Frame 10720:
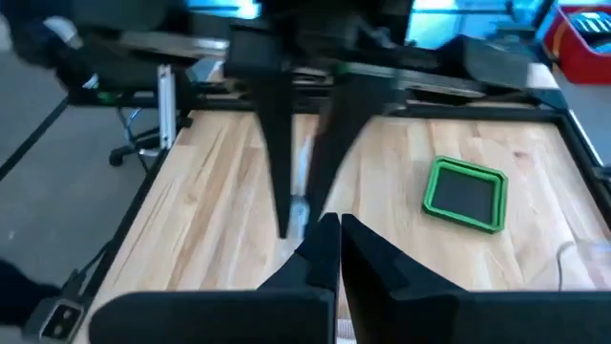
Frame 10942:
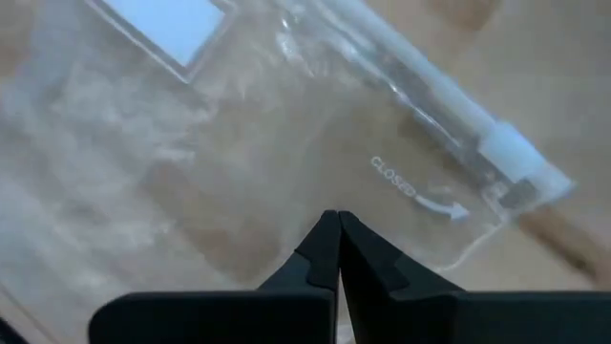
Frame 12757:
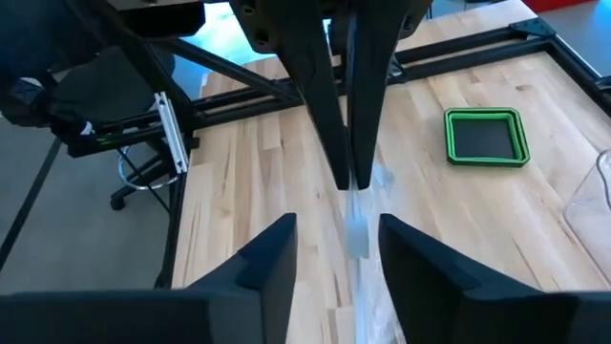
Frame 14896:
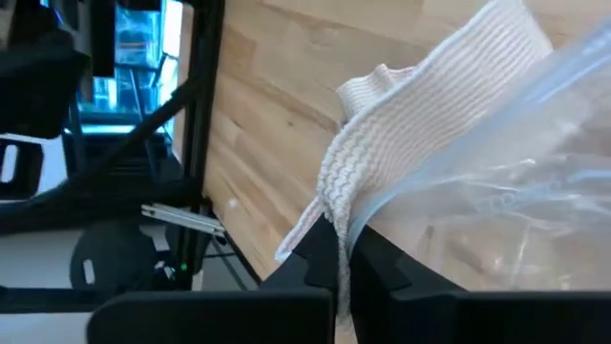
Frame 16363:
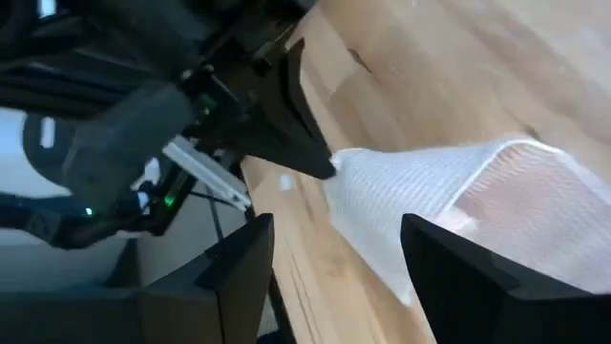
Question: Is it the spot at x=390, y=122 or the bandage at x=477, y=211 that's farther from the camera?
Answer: The spot at x=390, y=122

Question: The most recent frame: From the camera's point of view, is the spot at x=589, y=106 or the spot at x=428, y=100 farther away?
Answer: The spot at x=428, y=100

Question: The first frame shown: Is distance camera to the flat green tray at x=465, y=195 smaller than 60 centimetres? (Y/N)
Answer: Y

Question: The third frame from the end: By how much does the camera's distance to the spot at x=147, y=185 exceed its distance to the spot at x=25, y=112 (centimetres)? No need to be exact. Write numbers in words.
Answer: Eighty-six centimetres

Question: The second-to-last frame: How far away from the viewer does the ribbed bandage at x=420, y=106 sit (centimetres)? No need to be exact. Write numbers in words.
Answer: Eleven centimetres

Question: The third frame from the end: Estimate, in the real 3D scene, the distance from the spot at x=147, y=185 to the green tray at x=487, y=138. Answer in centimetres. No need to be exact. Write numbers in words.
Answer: One hundred thirty-nine centimetres

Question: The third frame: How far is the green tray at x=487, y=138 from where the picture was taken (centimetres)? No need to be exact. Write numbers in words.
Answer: Fifty centimetres

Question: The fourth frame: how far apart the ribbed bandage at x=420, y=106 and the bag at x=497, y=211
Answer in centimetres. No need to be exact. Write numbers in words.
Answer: Thirteen centimetres

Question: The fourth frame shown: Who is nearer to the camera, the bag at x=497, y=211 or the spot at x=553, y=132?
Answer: The spot at x=553, y=132

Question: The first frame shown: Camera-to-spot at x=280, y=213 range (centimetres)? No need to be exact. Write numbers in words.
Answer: Fourteen centimetres

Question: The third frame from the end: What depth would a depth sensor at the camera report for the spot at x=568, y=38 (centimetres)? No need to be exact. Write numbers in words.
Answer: Fifty-nine centimetres

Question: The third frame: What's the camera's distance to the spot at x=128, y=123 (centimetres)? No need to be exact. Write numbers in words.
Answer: Sixty-seven centimetres

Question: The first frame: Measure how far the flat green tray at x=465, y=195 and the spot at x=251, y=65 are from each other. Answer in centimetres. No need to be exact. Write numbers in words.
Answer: Forty-six centimetres

